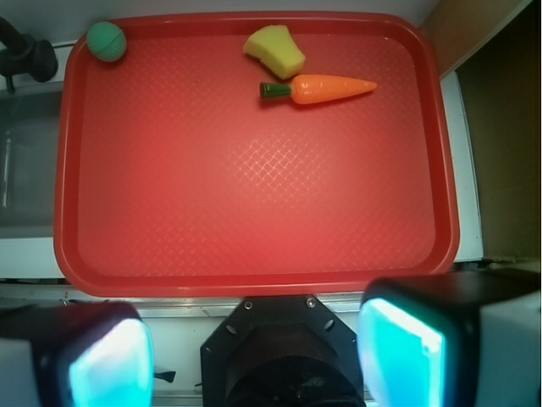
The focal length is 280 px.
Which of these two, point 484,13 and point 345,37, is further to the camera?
point 345,37

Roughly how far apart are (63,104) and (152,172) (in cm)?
12.7

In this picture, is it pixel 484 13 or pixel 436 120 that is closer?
pixel 484 13

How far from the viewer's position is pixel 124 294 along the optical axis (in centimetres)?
27.5

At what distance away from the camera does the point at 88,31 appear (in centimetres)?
29.0

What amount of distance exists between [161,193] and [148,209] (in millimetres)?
22

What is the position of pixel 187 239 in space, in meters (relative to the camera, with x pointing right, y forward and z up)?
(-0.073, 0.292, -0.033)

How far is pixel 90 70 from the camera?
1.009 ft

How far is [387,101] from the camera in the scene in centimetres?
31.1

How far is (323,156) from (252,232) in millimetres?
113

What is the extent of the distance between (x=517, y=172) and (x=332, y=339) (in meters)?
0.251

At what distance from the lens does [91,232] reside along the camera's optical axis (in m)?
0.290

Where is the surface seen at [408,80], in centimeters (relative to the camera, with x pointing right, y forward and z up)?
(17.7, 31.4, 14.9)

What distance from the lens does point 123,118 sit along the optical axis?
30.2 centimetres

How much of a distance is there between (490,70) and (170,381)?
0.479 m

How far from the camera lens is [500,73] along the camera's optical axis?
26.5 centimetres

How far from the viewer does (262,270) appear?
0.957ft

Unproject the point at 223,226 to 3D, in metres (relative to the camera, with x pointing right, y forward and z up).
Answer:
(-0.035, 0.294, -0.020)

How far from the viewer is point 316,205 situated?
299mm

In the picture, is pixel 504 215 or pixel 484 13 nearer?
pixel 484 13

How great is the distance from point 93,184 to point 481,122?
44.1 cm
